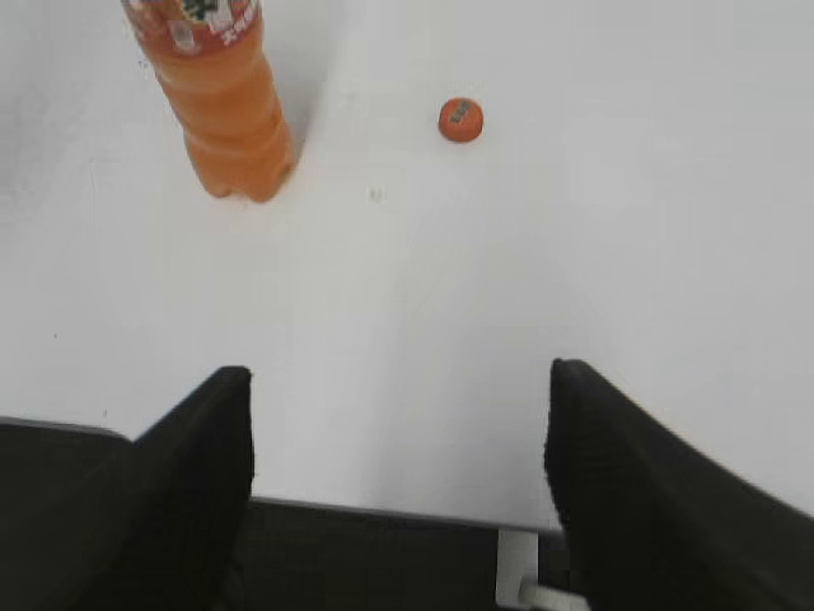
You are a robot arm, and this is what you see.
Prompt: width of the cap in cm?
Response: Roughly 2.9 cm

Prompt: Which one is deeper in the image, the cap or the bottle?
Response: The cap

